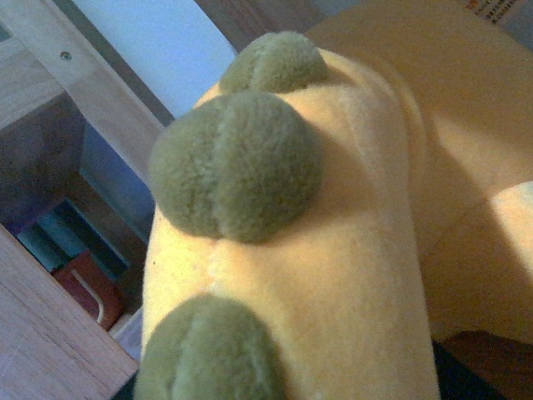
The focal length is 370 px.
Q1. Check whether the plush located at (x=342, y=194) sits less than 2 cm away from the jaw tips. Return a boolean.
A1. false

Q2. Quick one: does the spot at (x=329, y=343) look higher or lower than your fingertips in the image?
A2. lower

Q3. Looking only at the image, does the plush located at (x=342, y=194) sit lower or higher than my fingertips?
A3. higher

